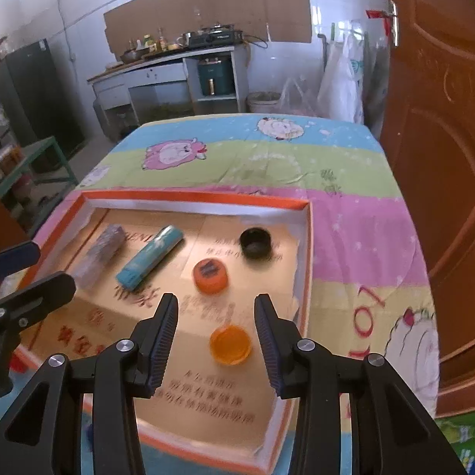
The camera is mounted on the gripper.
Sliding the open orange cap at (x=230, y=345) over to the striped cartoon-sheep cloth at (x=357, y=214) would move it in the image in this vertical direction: up.
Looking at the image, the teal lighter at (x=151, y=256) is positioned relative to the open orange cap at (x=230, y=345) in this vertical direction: up.
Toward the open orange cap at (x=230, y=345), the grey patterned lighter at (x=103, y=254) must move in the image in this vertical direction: down.
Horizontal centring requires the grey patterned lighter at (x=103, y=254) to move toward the right.
